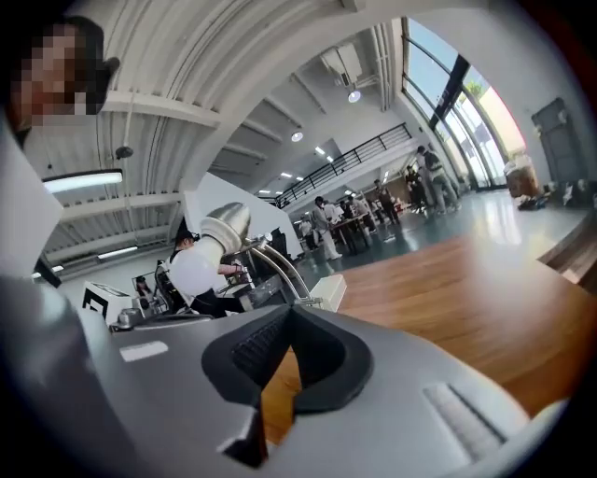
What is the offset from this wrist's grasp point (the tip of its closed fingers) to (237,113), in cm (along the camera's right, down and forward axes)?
(-66.6, -145.5, 112.4)

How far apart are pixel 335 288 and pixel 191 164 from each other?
260.1cm

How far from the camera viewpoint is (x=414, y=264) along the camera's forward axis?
61.4 centimetres

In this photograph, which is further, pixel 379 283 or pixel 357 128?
pixel 357 128

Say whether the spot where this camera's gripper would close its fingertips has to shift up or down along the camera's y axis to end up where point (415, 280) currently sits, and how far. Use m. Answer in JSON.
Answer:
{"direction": "down", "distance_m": 0.143}

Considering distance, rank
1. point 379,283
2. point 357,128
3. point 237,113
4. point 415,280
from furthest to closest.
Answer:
point 357,128
point 237,113
point 379,283
point 415,280

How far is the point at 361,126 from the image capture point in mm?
5026

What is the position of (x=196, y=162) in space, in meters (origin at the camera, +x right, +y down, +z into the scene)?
(-1.527, -1.122, 1.739)

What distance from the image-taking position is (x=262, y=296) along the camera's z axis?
3.999ft

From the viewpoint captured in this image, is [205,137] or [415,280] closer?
[415,280]

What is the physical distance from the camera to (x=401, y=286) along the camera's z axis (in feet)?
1.715

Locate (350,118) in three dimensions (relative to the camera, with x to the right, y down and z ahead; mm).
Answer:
(2424, -5342, 5023)

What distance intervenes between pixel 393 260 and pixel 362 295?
380mm

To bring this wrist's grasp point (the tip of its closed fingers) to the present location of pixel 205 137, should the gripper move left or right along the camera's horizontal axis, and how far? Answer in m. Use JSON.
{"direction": "left", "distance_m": 1.214}

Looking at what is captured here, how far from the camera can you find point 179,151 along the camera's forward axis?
5.043 feet

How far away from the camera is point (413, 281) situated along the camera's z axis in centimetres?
50.1

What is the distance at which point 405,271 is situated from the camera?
610mm

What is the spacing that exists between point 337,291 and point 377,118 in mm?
7535

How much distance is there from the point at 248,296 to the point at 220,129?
75.42 inches

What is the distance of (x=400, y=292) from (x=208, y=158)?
2.546 m

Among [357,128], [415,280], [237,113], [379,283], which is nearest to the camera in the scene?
[415,280]

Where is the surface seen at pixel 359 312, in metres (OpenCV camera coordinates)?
(0.257, 0.310, 0.507)

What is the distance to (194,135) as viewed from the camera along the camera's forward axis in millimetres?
1436

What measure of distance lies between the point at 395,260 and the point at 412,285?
32.1 cm

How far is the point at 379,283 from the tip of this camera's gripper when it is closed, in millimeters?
713

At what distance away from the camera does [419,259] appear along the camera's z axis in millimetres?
634
